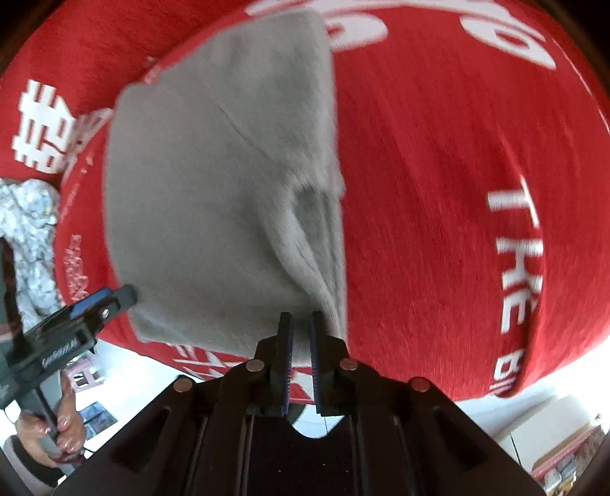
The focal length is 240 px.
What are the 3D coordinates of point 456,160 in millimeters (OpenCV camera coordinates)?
(96, -59, 110)

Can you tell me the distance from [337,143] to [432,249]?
0.289 feet

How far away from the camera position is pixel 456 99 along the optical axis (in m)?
0.104

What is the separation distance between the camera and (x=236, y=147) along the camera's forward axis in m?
0.125

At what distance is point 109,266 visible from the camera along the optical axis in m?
0.287

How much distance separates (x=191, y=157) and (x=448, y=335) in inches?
8.21

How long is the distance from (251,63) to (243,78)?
0.012 m

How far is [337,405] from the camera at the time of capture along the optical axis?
0.220ft

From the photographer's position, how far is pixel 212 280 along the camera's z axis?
14.1 cm

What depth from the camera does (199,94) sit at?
12.9 cm

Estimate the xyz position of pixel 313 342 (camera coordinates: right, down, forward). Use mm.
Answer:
(7, 37, 102)

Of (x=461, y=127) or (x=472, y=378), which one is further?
(x=472, y=378)

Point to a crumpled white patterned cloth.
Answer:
[27,221]

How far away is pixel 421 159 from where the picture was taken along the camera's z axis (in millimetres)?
118

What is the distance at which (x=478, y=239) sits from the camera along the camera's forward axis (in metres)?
0.111

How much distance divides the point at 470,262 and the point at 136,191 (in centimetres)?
24.9
